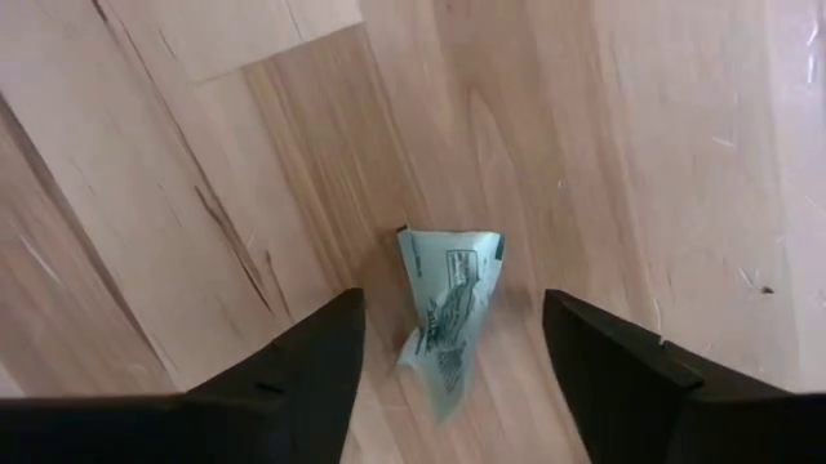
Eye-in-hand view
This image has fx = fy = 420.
- to reach the pale green packet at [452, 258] the gripper should move how much each direction in its frame
- Left by 0.2 cm / up by 0.9 cm / forward by 0.9 cm
